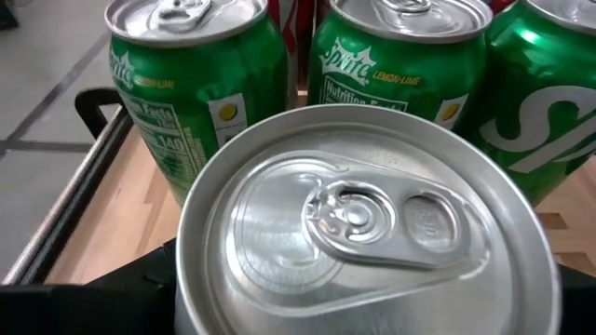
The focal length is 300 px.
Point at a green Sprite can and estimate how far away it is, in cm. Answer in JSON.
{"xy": [199, 57], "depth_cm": 9.4}
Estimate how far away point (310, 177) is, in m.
0.074
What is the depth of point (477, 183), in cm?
7.3
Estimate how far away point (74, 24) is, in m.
2.579
